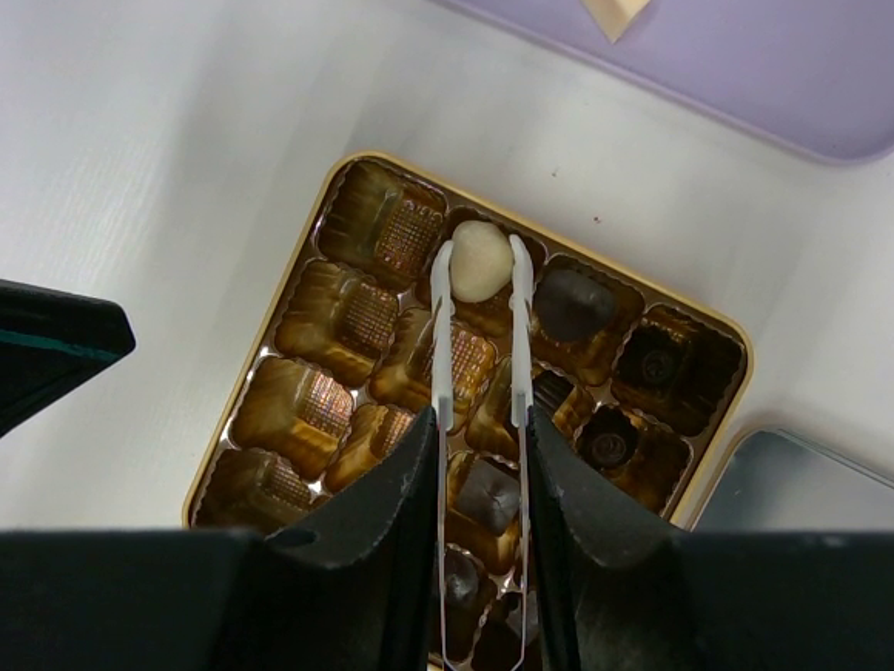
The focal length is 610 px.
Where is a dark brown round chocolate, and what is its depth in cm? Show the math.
Position in the image: (574, 304)
Edge pixels: (556, 340), (587, 278)
Size in pixels = sqrt((587 - 556)**2 + (340 - 278)**2) = 69 px
True size ~ 2.8 cm
Depth = focal length * true size / size in pixels = 610 * 2.8 / 69 = 24.8 cm
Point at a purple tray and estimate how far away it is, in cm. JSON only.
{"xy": [823, 57], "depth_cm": 27.0}
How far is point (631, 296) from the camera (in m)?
0.234
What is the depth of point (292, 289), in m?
0.243
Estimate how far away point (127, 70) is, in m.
0.288
